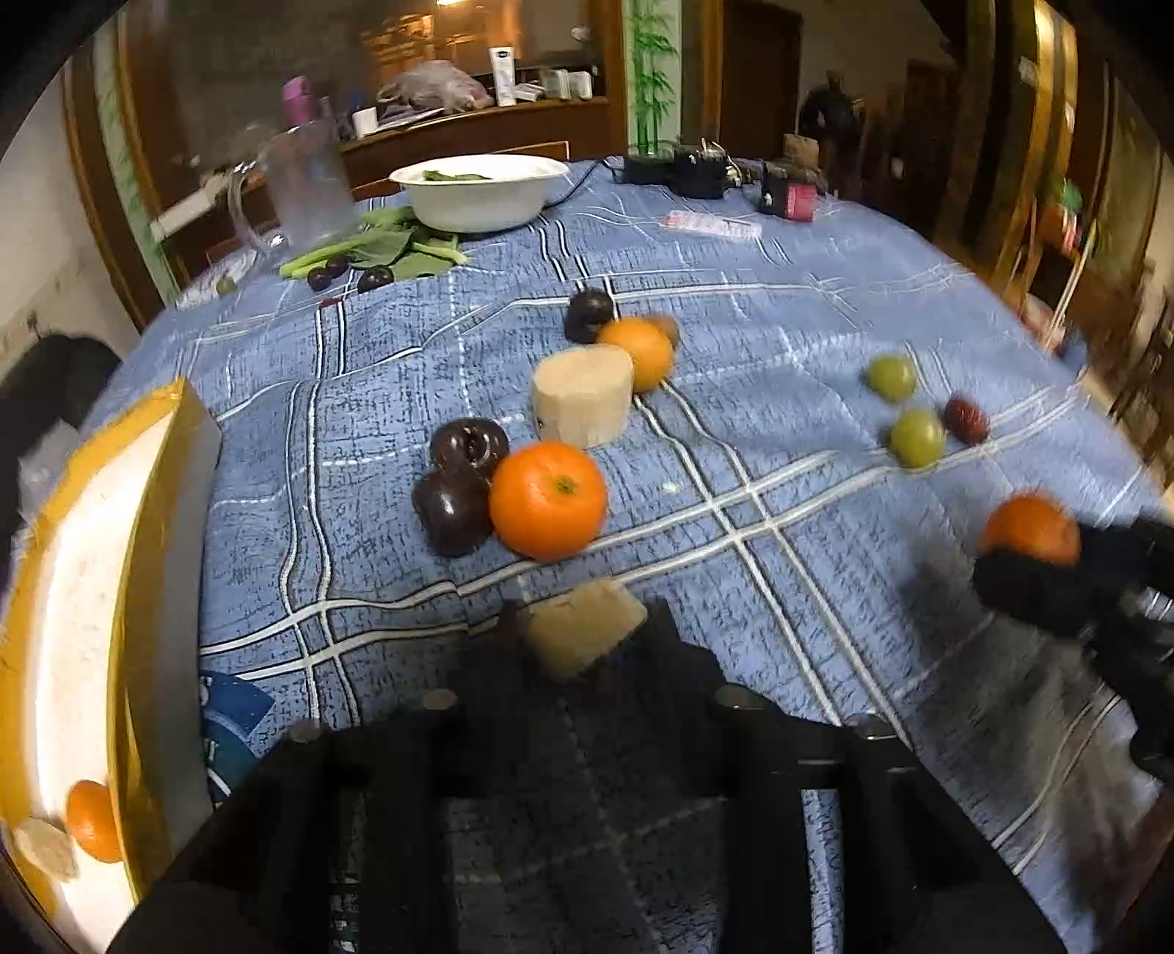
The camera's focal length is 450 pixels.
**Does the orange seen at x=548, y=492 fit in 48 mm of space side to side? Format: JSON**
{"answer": true}

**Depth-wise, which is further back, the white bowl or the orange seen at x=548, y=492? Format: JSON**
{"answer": "white bowl"}

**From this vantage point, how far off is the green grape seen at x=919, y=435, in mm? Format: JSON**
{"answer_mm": 148}

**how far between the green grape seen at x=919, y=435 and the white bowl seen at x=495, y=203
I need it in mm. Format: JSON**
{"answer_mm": 319}

